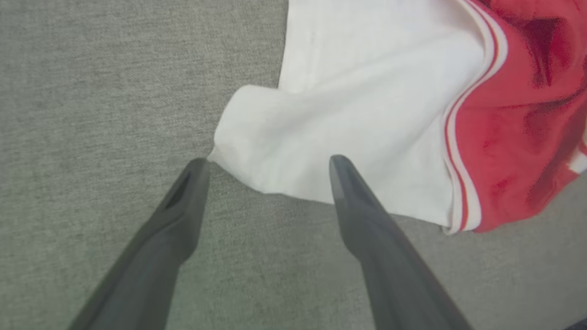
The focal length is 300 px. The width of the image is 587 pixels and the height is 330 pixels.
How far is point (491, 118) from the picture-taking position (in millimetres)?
163

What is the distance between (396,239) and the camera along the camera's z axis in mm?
73

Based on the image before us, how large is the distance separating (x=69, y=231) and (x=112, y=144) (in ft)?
0.131

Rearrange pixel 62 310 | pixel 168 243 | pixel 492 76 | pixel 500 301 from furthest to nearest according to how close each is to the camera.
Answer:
pixel 500 301 → pixel 492 76 → pixel 62 310 → pixel 168 243

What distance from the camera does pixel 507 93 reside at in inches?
5.99

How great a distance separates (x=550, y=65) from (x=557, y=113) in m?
0.025

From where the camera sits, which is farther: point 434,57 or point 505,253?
point 505,253

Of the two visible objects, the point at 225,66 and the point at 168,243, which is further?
the point at 225,66

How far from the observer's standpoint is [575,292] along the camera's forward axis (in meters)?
0.182

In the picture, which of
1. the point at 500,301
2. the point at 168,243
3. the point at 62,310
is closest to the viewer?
the point at 168,243

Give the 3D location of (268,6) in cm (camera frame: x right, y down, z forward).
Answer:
(-1.3, -8.3, 15.2)

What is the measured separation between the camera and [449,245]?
15.9cm

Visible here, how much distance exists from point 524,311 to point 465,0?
0.167 meters

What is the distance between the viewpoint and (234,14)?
0.486 feet

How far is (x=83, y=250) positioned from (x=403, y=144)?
0.146 meters

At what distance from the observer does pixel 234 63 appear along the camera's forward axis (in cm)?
14.5

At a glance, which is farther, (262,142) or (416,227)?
(416,227)

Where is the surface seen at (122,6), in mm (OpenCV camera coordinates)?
(-84, -78, 139)

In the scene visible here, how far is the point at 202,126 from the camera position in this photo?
13.8cm

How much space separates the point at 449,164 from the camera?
0.151 m

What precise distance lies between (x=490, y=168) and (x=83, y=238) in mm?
193

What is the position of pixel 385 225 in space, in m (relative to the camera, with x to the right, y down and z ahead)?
(0.022, 0.015, 0.076)

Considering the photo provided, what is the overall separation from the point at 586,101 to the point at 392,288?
0.532 ft
